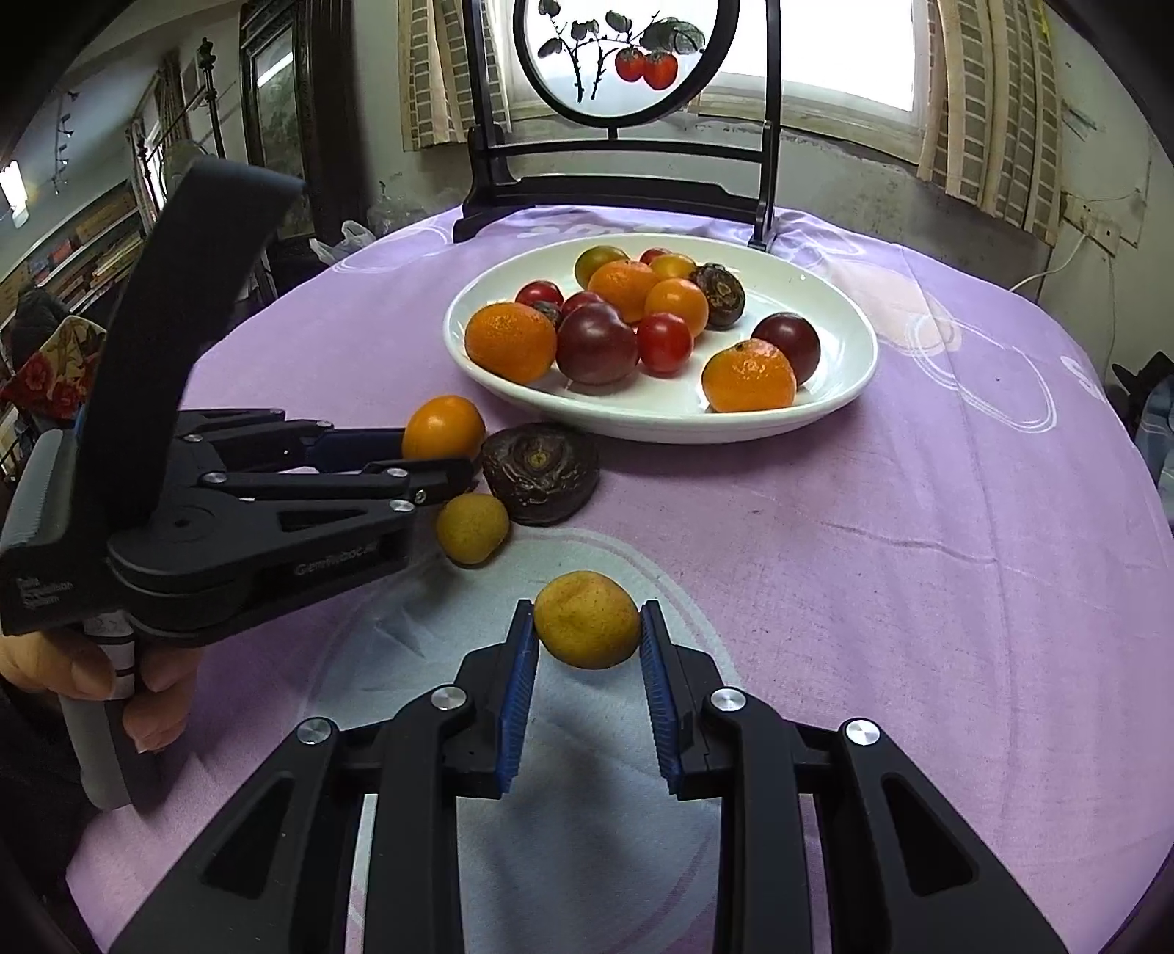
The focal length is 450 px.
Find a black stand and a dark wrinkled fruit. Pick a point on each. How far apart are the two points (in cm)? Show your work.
Black stand: at (495, 197), depth ≈ 47.5 cm
Dark wrinkled fruit: at (540, 468), depth ≈ 17.1 cm
Gap in the image plane ≈ 38.8 cm
Depth gap = 47.5 - 17.1 = 30.4 cm
Straight-line distance = √(gap in the image plane² + depth gap²) = √(38.8² + 30.4²) = 49.3 cm
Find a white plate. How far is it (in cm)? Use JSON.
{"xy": [682, 419], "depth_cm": 16.0}
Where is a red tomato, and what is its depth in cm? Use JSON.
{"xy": [662, 336], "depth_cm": 21.3}
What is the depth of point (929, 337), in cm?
26.1
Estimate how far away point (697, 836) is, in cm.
10.1
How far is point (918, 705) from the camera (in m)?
0.115
